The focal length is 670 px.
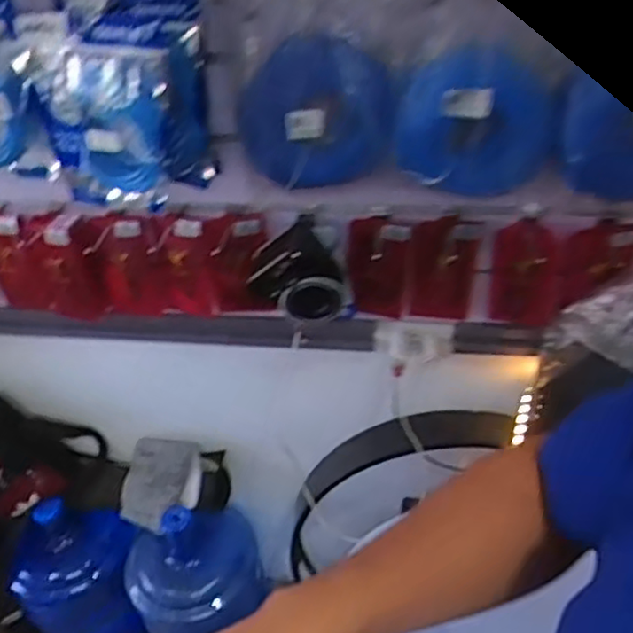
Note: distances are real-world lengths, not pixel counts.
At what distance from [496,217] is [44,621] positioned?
1.116 meters

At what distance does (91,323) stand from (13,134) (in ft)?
1.179

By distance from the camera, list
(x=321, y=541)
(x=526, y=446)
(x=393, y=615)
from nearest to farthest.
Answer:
1. (x=393, y=615)
2. (x=526, y=446)
3. (x=321, y=541)

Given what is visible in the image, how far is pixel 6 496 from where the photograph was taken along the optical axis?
1197 millimetres

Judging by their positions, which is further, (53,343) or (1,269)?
(53,343)

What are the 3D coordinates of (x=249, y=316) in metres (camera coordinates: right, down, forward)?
(-0.104, 0.001, 1.030)

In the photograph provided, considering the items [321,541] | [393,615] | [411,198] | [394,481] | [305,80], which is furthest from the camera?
[321,541]

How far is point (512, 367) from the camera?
3.367 ft

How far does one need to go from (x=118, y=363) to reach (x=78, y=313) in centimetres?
14.8

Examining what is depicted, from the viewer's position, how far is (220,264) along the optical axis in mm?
947

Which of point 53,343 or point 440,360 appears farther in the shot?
point 53,343

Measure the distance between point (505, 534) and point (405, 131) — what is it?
0.451 meters

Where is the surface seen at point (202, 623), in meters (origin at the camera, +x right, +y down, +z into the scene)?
(-0.208, 0.561, 1.214)

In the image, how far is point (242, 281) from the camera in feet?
3.191

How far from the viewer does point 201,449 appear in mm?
1297

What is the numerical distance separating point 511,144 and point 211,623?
0.994 m

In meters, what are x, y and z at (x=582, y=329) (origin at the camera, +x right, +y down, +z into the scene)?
(0.346, 0.017, 0.865)

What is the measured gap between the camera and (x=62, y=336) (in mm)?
1108

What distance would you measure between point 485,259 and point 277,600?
0.601m

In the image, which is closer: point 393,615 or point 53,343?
point 393,615

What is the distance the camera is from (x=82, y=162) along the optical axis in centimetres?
73.3

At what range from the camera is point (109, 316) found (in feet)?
3.410

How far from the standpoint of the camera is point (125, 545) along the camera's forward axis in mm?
1299
